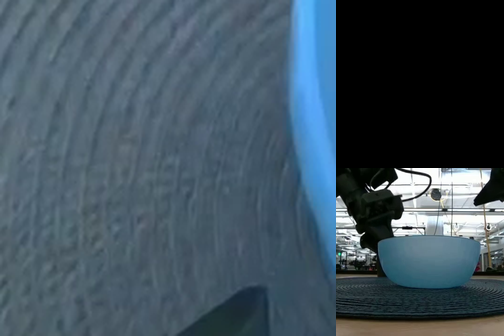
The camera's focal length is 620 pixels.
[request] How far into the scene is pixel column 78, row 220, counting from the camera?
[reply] Pixel column 78, row 220 sits 151 mm from the camera.
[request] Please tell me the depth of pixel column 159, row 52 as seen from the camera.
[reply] The distance between the camera and pixel column 159, row 52 comes out to 162 mm.
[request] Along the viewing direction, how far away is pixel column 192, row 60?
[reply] The z-distance from the camera to pixel column 192, row 60 is 162 mm.
